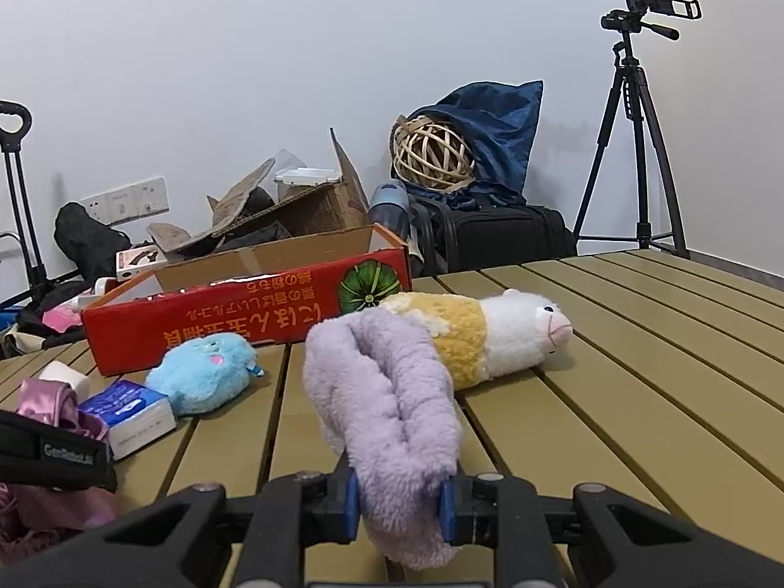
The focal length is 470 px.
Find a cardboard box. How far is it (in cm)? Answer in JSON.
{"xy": [266, 292], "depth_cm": 41.1}
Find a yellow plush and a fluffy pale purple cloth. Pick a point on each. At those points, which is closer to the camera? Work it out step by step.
Yellow plush: pixel (497, 335), depth ≈ 28.3 cm
Fluffy pale purple cloth: pixel (378, 386), depth ≈ 13.7 cm
Comparison: 13.7 < 28.3
Closer to the camera: fluffy pale purple cloth
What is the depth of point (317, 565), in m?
0.171
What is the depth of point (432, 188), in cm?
99.6
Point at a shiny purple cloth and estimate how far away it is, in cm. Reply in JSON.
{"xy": [31, 517], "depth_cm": 15.8}
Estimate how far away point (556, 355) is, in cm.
33.2
